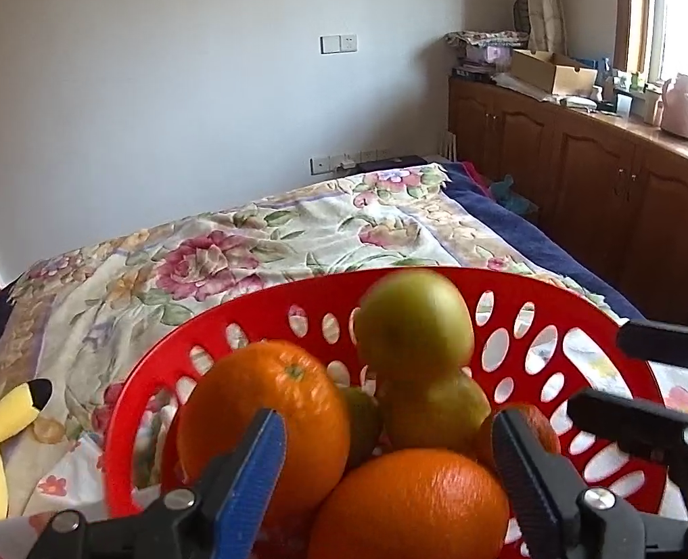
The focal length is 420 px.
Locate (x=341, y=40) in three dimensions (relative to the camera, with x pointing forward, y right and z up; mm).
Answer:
(1678, -39, 1089)

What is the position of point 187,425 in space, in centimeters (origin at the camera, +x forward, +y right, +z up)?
(15.6, -6.6, -5.9)

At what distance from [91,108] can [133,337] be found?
128.8cm

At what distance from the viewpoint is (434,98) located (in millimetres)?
1970

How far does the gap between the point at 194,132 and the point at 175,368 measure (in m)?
1.754

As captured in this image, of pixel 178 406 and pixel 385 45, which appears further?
pixel 385 45

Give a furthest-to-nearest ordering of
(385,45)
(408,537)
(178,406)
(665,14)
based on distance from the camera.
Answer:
1. (385,45)
2. (665,14)
3. (178,406)
4. (408,537)

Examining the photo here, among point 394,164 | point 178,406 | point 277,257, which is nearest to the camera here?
point 178,406

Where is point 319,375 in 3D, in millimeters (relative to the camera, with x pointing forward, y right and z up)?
(169, -10, -39)

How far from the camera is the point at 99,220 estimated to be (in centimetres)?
172.4

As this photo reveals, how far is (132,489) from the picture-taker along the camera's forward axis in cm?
14.0

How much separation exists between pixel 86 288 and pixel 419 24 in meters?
1.792

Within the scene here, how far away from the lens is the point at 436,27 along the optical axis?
1.750m

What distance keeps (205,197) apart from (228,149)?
10.02 inches

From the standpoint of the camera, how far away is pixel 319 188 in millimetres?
1248

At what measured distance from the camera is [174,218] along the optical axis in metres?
1.868

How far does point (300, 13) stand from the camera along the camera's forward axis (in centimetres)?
154.8

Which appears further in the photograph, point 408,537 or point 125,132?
point 125,132

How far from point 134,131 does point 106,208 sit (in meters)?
0.382

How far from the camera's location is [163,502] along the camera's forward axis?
0.236 ft

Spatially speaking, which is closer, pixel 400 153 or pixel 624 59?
pixel 624 59

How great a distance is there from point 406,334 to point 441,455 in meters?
0.056

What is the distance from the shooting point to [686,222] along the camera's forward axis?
920mm
